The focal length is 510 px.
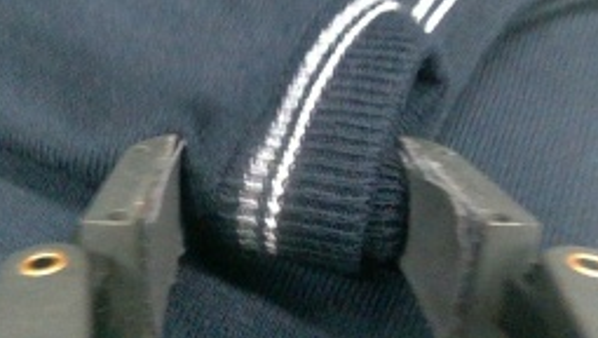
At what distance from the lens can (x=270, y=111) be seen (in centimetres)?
9.7

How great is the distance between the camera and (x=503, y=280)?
7.4 centimetres

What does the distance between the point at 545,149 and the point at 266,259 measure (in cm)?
6.5

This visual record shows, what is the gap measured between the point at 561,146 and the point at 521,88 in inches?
0.72

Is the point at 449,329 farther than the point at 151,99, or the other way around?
the point at 151,99

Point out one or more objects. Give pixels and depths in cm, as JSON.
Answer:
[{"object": "matching cuff", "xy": [324, 170], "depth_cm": 9.1}]

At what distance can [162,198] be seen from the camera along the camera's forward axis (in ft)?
0.256

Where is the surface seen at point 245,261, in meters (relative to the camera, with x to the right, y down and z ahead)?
(-0.010, 0.018, 0.097)

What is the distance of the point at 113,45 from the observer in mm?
117

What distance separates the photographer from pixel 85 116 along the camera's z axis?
0.359ft

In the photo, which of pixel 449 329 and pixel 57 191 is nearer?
pixel 449 329

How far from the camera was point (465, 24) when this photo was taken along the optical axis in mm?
124

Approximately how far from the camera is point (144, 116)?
10.5 centimetres

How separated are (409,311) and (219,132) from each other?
0.161ft

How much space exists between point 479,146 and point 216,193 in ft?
0.191

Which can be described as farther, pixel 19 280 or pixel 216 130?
pixel 216 130

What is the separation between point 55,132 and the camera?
0.357 ft

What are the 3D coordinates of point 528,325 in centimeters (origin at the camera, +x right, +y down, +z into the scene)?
(2.9, 2.0, 6.8)
